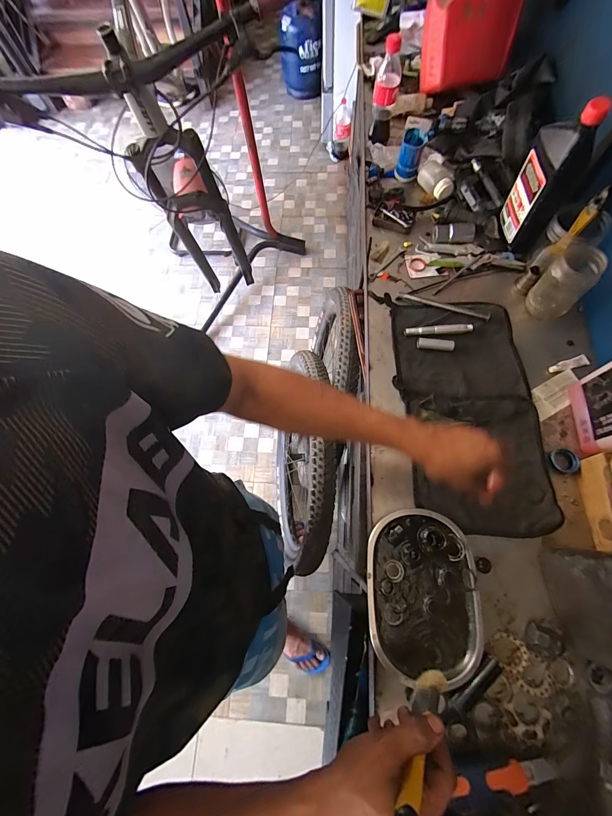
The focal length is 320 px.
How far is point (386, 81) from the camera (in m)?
0.696
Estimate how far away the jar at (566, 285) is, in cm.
58.6
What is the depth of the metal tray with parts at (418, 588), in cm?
46.9
